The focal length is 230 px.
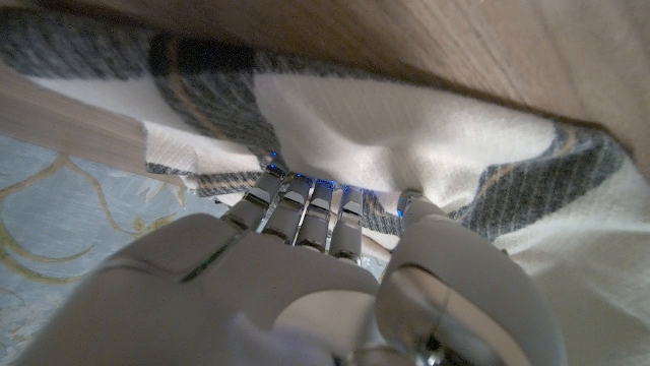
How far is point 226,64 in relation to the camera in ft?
0.301
